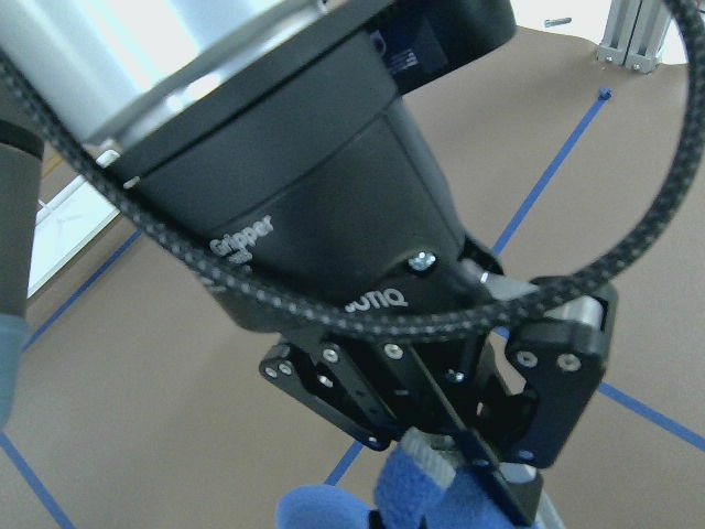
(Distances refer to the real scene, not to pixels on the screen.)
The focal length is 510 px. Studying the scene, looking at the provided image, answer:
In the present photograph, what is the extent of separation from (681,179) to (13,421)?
0.667 metres

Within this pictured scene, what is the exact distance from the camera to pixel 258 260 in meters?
0.118

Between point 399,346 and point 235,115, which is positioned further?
point 399,346

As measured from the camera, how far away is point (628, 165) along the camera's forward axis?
0.554 meters

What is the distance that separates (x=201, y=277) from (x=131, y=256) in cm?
58.2

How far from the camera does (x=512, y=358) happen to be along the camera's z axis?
0.413ft

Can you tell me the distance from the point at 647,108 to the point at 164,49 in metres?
0.631

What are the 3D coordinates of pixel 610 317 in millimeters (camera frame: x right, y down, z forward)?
(62, 13, 123)

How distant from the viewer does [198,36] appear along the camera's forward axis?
0.098 meters

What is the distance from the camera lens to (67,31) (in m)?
0.098

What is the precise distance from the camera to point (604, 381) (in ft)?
1.485

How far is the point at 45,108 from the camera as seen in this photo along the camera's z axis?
11.1cm

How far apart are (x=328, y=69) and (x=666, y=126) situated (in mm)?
594

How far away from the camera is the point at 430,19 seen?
0.159 m

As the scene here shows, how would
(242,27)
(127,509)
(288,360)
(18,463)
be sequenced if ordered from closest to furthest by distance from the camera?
(242,27) < (288,360) < (127,509) < (18,463)

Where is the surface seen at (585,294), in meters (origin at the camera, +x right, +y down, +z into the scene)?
(0.055, 0.008, 0.122)

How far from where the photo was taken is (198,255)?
0.115m

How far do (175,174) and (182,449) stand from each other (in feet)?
1.526

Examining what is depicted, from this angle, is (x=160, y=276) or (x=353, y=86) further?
(x=160, y=276)

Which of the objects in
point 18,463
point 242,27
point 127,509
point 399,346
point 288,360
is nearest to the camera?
point 242,27

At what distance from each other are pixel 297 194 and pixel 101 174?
0.143ft

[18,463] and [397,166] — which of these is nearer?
[397,166]

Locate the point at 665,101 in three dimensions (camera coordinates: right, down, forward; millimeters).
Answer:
(359, -185, 585)
